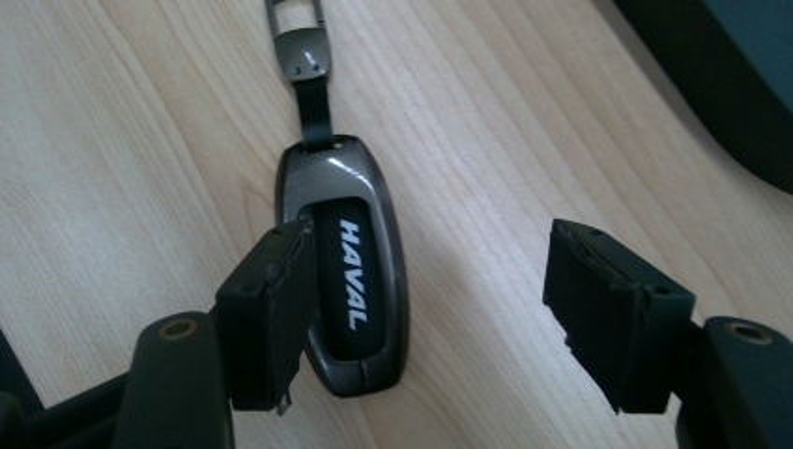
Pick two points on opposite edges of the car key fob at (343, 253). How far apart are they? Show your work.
Physical span ≈ 8.3 cm
Endpoints: (322, 150), (373, 391)
Apparent span = √((373 − 322)² + (391 − 150)²) = 246 px
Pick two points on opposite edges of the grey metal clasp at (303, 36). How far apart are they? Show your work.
Physical span ≈ 1.9 cm
Endpoints: (275, 42), (326, 32)
Apparent span = √((326 − 275)² + (42 − 32)²) = 52 px
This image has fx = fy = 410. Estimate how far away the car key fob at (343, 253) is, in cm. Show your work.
Distance = focal length × physical span ÷ apparent span = 410 × 8.3 ÷ 246 = 13.8 cm
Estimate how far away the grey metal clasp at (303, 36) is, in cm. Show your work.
Distance = focal length × physical span ÷ apparent span = 410 × 1.9 ÷ 52 = 15.0 cm
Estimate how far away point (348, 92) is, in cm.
15.9
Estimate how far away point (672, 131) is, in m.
0.16
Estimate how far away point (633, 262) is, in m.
0.07
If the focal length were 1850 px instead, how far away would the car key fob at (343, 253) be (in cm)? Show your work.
Distance = focal length × physical span ÷ apparent span = 1850 × 8.3 ÷ 246 = 62.4 cm
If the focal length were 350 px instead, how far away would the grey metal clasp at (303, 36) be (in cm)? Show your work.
Distance = focal length × physical span ÷ apparent span = 350 × 1.9 ÷ 52 = 12.8 cm
